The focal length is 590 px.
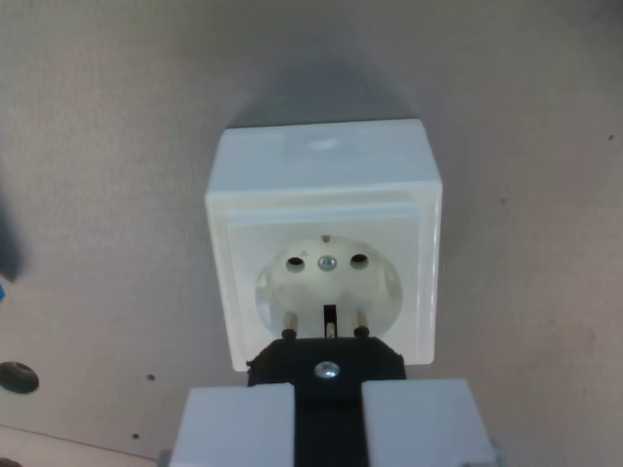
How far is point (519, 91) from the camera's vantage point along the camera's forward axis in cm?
18.3

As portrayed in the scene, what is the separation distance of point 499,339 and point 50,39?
186 mm

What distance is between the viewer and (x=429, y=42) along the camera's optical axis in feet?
0.579

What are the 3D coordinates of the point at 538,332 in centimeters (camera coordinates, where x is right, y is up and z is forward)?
(8.9, -3.4, 22.9)

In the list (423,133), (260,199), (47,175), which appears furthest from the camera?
(47,175)

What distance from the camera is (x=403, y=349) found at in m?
0.171

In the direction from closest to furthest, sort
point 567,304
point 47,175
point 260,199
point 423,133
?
point 260,199
point 423,133
point 47,175
point 567,304

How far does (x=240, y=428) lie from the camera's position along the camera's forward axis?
0.335 ft

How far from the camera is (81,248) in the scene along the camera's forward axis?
0.709 feet

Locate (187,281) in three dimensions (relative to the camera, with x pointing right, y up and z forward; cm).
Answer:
(-4.3, -1.4, 22.2)

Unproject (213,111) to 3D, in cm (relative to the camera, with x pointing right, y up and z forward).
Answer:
(-2.8, 4.1, 18.9)

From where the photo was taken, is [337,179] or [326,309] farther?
[326,309]

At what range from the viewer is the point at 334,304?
18.3 cm

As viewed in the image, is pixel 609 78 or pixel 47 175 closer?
pixel 609 78

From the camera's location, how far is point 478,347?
23.4 cm

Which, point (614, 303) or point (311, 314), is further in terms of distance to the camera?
point (614, 303)

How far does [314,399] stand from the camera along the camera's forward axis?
112 mm

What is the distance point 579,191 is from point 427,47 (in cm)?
7.1

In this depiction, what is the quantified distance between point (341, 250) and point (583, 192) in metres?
0.088

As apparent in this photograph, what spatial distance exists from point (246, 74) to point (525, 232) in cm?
10.7

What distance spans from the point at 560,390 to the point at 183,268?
158 mm

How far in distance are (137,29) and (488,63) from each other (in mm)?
103

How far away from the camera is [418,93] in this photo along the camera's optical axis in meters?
0.184
